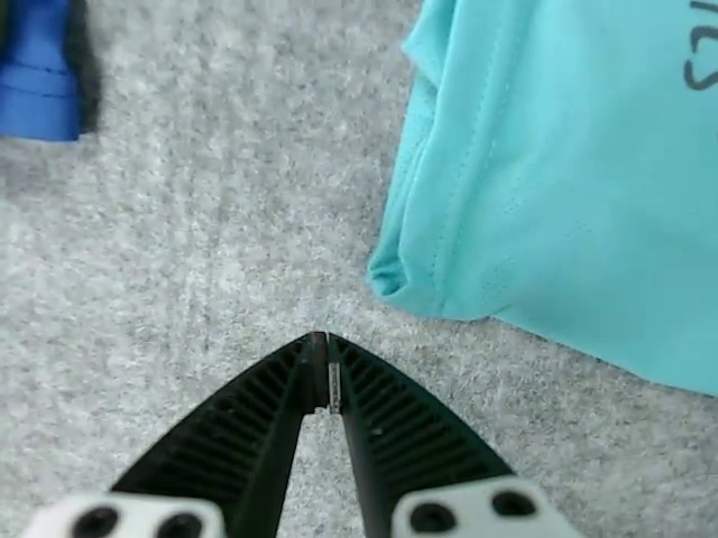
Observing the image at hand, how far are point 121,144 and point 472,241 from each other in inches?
3.86

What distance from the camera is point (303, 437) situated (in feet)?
0.546

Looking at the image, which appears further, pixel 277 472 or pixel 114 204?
pixel 114 204

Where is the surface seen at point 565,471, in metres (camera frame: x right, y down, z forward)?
(0.072, 0.068, 0.168)

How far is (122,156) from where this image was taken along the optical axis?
0.457ft

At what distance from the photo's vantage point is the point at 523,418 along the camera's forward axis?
162 millimetres

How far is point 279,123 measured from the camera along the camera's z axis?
135 mm

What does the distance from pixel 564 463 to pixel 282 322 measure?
4.06 inches

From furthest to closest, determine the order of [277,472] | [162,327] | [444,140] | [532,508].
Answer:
[162,327] → [444,140] → [277,472] → [532,508]

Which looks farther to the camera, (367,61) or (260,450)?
(367,61)

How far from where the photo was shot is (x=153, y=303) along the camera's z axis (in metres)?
0.153

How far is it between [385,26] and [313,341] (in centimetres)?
7.9

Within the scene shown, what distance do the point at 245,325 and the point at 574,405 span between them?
10.5 cm

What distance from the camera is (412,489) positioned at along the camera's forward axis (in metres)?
0.080

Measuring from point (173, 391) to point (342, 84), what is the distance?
10.7 cm

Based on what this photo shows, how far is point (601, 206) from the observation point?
0.133m

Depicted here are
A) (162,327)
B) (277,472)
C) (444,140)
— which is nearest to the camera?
(277,472)

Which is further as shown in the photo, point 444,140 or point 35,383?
point 35,383

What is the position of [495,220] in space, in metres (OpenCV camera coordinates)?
(0.039, -0.011, 0.135)

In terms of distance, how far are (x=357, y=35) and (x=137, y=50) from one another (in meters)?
0.056

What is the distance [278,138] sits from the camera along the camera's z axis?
0.136 m

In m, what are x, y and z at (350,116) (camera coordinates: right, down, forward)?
(0.001, -0.039, 0.134)

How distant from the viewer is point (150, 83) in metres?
0.133
